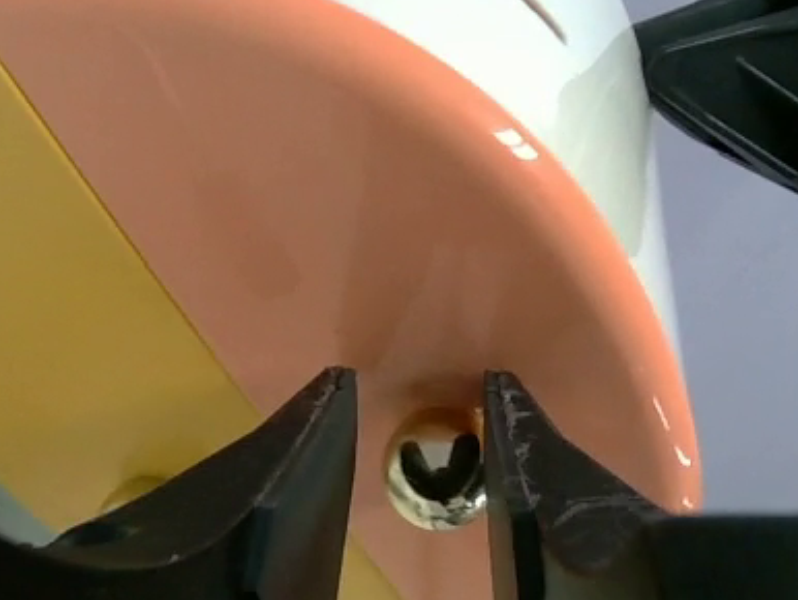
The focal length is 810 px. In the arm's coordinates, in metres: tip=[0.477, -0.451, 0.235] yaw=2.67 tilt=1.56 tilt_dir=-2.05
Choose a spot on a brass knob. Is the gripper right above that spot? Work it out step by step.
Brass knob: pixel (437, 474)
Spot straight below the gripper: (418, 384)
Gap right in the picture ≈ 0.013 m
Gap up in the picture ≈ -0.012 m
Picture right, in the arm's axes = (cos(yaw), sin(yaw)) = (cos(2.67), sin(2.67)) = (-0.891, 0.454)
Picture up, in the arm's axes = (-sin(yaw), cos(yaw)) = (-0.454, -0.891)
Move = gap right × picture right + gap up × picture up = 0.013 × (-0.891, 0.454) + (-0.012) × (-0.454, -0.891) = (-0.006, 0.017) m
Target = tip + move = (0.477, -0.451) + (-0.006, 0.017) = (0.471, -0.434) m
Length of the move = √((-0.006)² + 0.017²) = 0.018 m
Lined up (within 0.02 m)? 0.018 < 0.02, so yes
